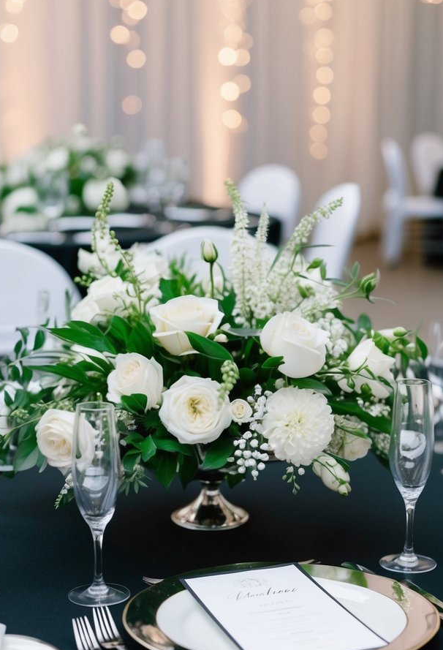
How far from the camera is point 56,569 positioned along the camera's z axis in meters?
1.29

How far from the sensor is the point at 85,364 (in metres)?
1.36

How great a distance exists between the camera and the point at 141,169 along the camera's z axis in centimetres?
517

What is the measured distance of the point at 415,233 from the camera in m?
10.0

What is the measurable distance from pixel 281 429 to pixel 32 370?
1.24 ft

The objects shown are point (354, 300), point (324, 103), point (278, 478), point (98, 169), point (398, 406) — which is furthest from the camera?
point (324, 103)

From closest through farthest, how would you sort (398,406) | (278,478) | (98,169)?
(398,406) < (278,478) < (98,169)

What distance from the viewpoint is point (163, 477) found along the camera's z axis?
1272mm

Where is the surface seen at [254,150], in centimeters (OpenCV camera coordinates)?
(28, -145, 898)

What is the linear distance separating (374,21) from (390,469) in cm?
883

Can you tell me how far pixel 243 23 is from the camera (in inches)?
342

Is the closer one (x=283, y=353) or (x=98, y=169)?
(x=283, y=353)

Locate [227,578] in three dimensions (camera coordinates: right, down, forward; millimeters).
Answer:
(7, 284, 1199)

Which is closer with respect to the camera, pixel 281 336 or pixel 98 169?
pixel 281 336

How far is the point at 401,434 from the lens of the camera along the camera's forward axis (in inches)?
48.3

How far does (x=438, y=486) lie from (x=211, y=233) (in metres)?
1.42

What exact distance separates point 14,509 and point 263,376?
0.42 metres

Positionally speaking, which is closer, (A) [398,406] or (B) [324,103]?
(A) [398,406]

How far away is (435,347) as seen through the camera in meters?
1.84

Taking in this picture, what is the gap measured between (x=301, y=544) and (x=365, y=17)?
870cm

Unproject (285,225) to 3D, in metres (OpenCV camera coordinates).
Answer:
(0.29, -0.45, 4.88)

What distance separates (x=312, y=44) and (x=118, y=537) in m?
8.26

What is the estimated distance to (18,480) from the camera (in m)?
1.63
